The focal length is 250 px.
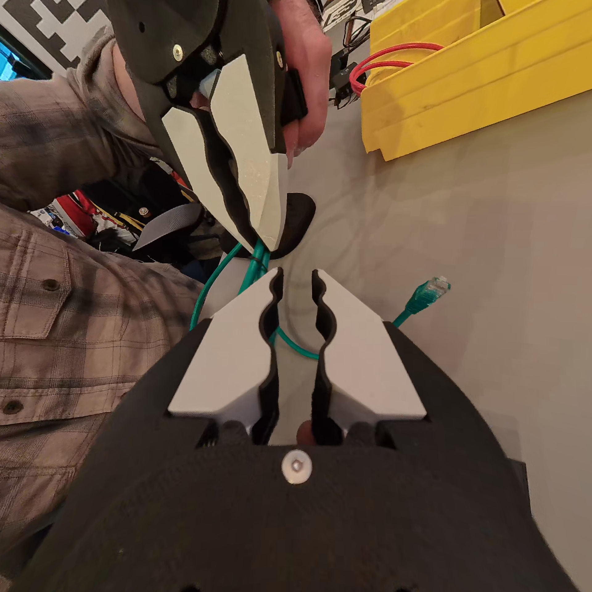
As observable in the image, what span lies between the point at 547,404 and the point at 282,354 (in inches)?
8.63

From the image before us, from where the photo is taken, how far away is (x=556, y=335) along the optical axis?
0.18m

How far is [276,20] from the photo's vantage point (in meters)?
0.11

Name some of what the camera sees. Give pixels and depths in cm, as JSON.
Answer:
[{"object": "yellow bin", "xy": [480, 96], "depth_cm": 26.8}]

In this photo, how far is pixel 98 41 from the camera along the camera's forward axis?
0.27 m

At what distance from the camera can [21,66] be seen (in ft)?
8.17

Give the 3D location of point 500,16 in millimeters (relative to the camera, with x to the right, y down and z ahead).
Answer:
(213, -291, 259)

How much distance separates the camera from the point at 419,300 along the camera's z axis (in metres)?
0.18

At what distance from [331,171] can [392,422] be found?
42.8 cm

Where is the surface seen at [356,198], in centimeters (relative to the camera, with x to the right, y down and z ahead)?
(8.6, -13.9, 35.3)

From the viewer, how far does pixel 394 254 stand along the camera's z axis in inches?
10.93

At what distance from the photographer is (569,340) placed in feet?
0.57

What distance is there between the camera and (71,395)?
262mm

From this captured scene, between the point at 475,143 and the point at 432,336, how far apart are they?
0.25 m

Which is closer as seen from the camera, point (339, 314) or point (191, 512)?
point (191, 512)

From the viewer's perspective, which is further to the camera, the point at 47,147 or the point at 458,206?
the point at 47,147

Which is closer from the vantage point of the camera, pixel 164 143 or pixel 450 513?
pixel 450 513

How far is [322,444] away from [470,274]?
0.20 meters
